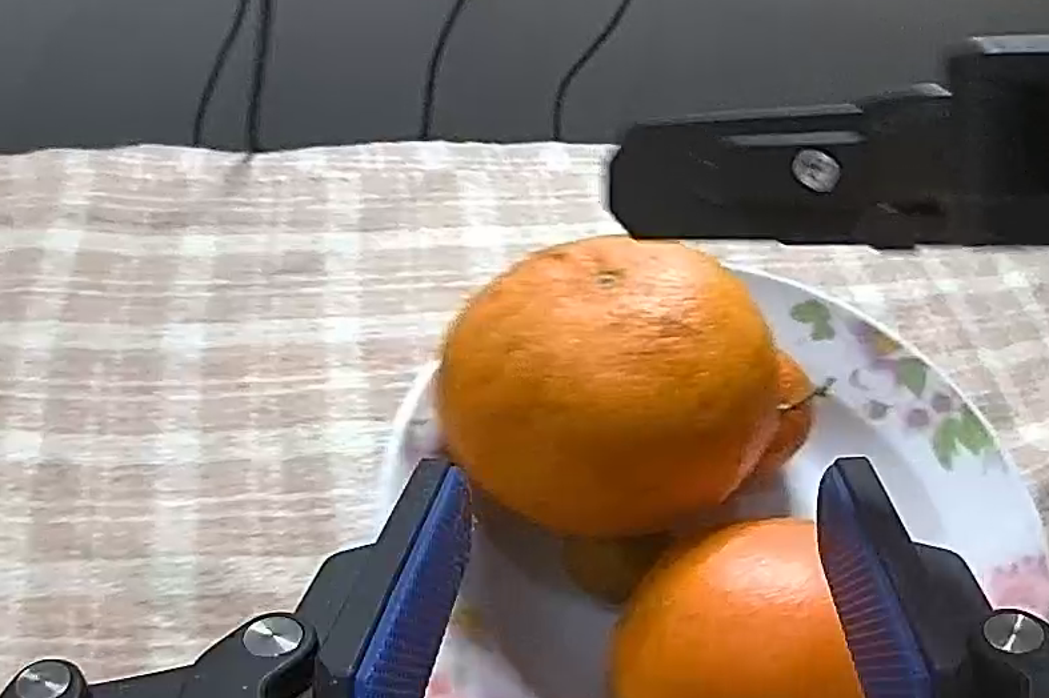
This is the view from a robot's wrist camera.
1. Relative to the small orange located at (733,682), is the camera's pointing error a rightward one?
No.
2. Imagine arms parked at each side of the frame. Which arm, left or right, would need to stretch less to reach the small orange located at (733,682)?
Right.
